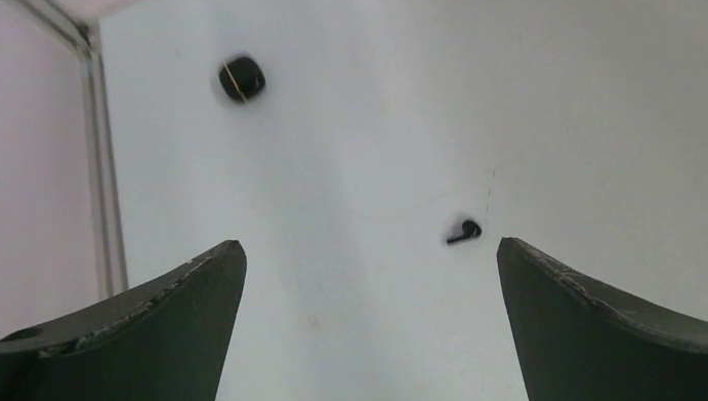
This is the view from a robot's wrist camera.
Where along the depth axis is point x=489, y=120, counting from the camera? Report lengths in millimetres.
408 mm, roughly.
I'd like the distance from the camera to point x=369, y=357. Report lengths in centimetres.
About 36.7 cm.
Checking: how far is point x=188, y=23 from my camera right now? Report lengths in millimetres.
I'd say 542 mm.
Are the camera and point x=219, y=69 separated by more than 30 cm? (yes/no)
Yes.
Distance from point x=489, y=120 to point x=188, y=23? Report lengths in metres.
About 0.383 m.
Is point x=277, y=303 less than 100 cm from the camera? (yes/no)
Yes.
